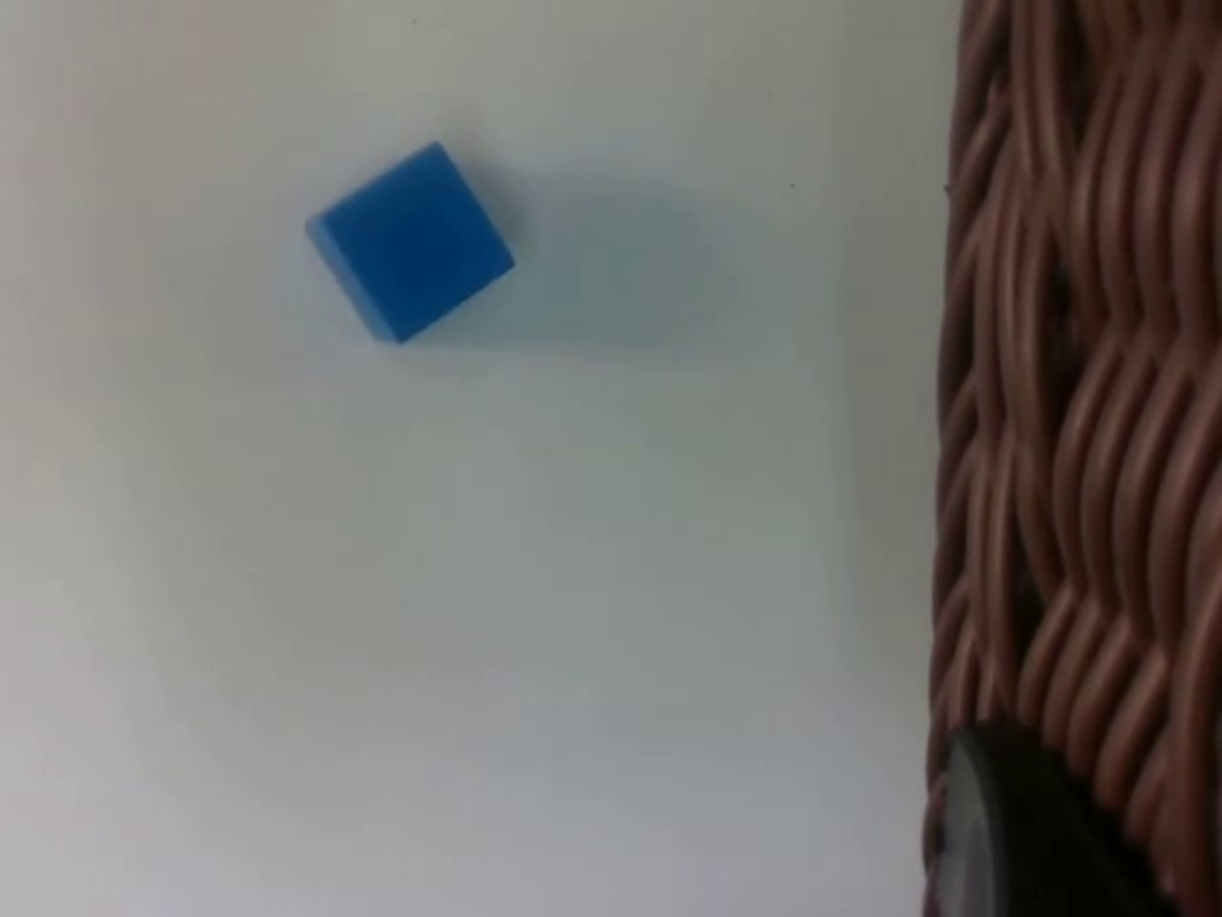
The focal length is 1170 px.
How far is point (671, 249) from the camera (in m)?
0.290
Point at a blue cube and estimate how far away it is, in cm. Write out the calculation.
Pixel: (411, 241)
Edges: (344, 289), (480, 200)
Span in the image = √((480 - 344)² + (289 - 200)²) = 163 px
Actual span ≈ 3.5 cm
Distance from the camera = focal length × actual span / span in the image = 1170 × 3.5 / 163 = 25.1 cm
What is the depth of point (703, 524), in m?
0.299
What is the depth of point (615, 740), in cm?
29.6
